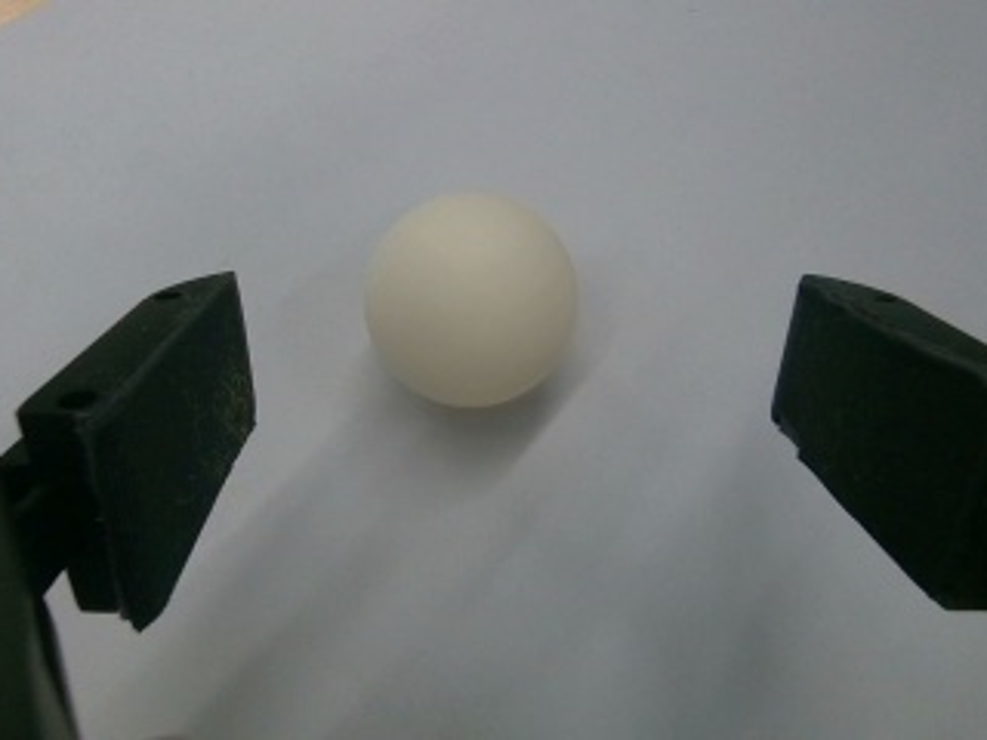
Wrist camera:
Hey, how wide's the ball?
About 3.8 centimetres.
Depth of the ball from the viewer?
It's 11.1 centimetres away.
